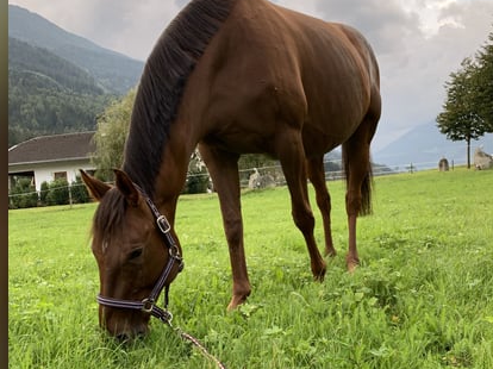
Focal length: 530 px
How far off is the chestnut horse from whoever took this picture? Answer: Measured from the camera, the chestnut horse is 7.9 ft away.
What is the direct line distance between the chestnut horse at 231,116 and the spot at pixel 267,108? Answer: The estimated distance from the spot at pixel 267,108 to the chestnut horse at 231,116 is 0.6 ft.
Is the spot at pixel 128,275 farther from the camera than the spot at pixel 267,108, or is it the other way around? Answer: For the spot at pixel 128,275 versus the spot at pixel 267,108, the deeper object is the spot at pixel 267,108.
